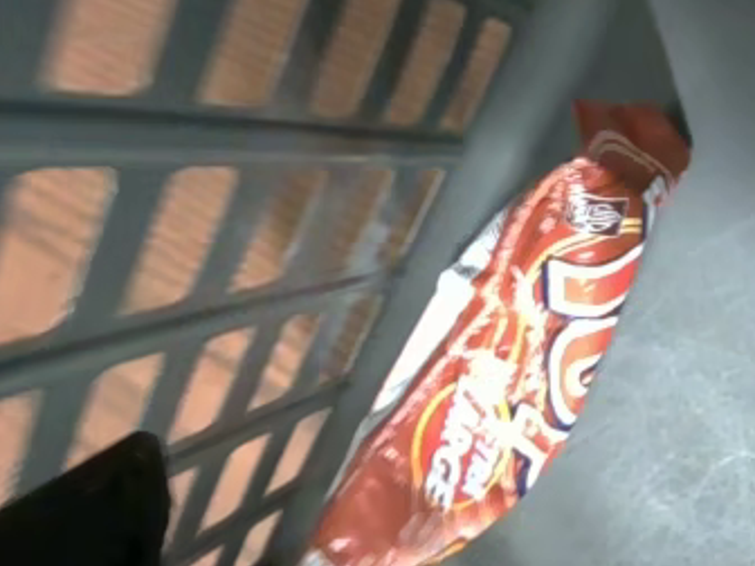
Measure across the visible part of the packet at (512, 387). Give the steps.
Real size ~ 4.5 cm
Edges: (411, 334), (574, 420)
Size in the image = sqrt((574 - 411)**2 + (420 - 334)**2) = 184 px
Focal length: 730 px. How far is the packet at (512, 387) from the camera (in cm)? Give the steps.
Depth = focal length * real size / size in the image = 730 * 4.5 / 184 = 17.9 cm
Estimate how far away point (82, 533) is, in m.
0.075
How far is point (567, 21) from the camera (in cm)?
17.1
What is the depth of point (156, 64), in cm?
8.7
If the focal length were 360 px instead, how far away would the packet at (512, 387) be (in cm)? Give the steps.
Depth = focal length * real size / size in the image = 360 * 4.5 / 184 = 8.8 cm
